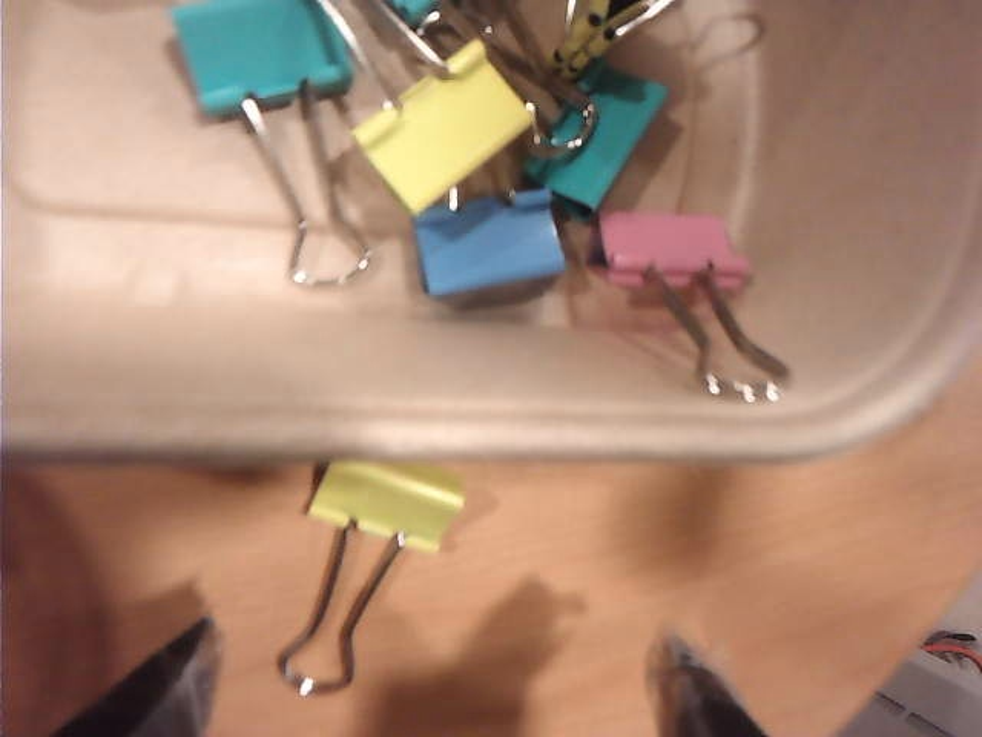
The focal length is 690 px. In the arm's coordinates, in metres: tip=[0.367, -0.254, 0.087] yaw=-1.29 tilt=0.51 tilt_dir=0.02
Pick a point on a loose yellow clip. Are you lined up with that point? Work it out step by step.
Loose yellow clip: pixel (382, 504)
Spot straight below the gripper: (424, 557)
Offset right in the picture ≈ -0.009 m
Offset up in the picture ≈ 0.011 m
Picture right, in the arm's axes = (cos(yaw), sin(yaw)) = (cos(-1.29), sin(-1.29)) = (0.277, -0.961)
Picture up, in the arm's axes = (-sin(yaw), cos(yaw)) = (0.961, 0.277)
Move = offset right · picture right + offset up · picture up = -0.009 · (0.277, -0.961) + 0.011 · (0.961, 0.277) = (0.008, 0.012) m
Goal = tip + move = (0.367, -0.254) + (0.008, 0.012) = (0.375, -0.242) m
Distance to move = √(0.008² + 0.012²) = 0.014 m
Lined up (within 0.02 m)? 0.014 < 0.02, so yes
